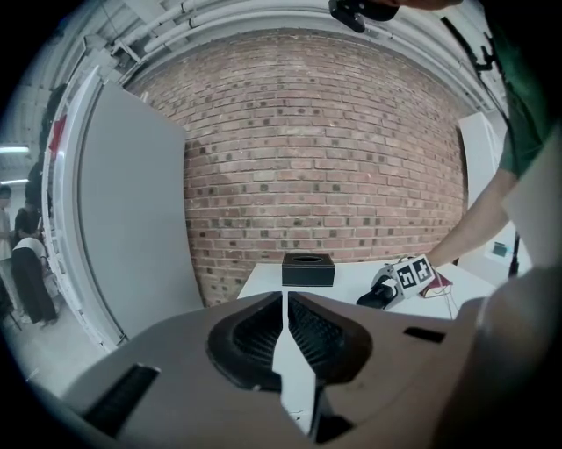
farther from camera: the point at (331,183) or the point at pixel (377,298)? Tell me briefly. The point at (331,183).
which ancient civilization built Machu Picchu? The Inca
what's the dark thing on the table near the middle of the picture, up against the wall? It's a dark box with an oval opening marked on it, which looks like a tissue box.
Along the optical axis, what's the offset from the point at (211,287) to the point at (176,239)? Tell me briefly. -0.211 metres, approximately.
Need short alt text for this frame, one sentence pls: Fisheye view from a gripper camera facing a brick wall, with a white table and a person's arm reaching in from the right.
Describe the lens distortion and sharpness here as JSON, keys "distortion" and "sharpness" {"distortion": "strong fisheye with dark corners", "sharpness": "somewhat soft"}
